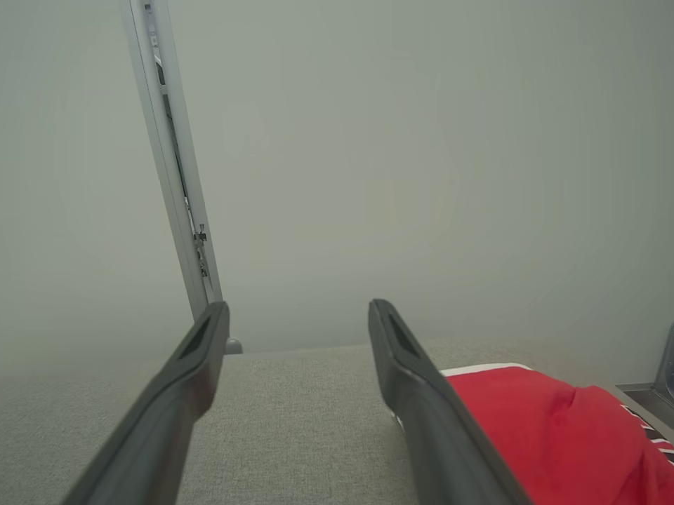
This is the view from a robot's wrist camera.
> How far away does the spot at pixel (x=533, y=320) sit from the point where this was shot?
approx. 761 mm
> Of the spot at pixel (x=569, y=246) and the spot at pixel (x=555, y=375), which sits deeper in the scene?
the spot at pixel (x=569, y=246)
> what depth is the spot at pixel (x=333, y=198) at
approx. 675 mm
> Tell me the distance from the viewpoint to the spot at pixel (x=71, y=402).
approx. 353 mm
